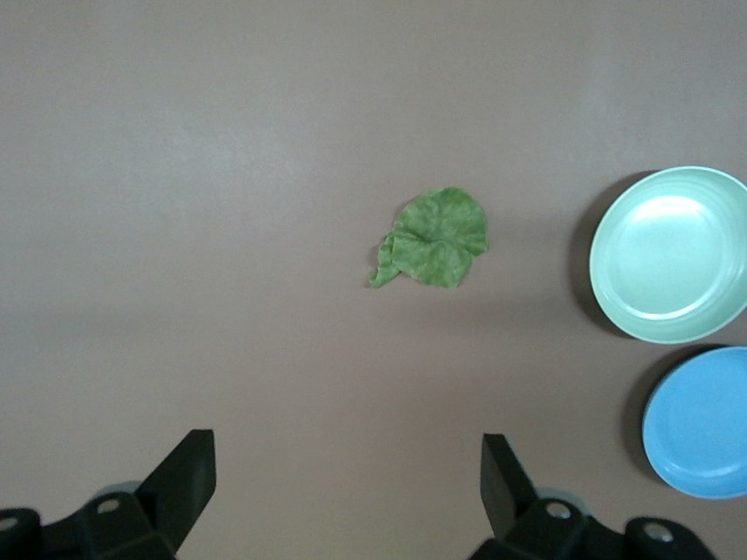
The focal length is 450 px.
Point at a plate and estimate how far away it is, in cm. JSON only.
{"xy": [668, 259], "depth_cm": 51.8}
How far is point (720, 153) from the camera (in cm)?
50.3
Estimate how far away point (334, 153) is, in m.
0.504
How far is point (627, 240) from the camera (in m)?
0.512
